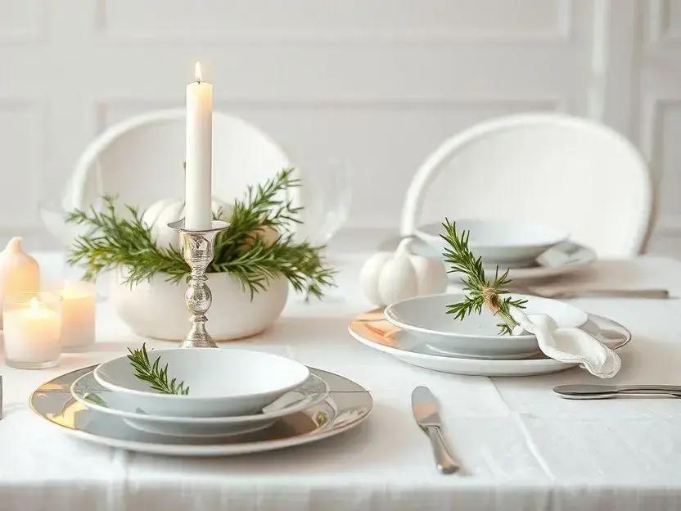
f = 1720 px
(1) The silver rimmed plate at pixel 263,439 — depth? I need it in feet.
Solution: Approx. 4.9 feet.
(2) The stacked plate at pixel 208,404 — depth? I need it in feet.
Solution: Approx. 4.8 feet.
(3) The white ceramic bowl at pixel 208,382 — depth? I need it in feet.
Solution: Approx. 5.3 feet.
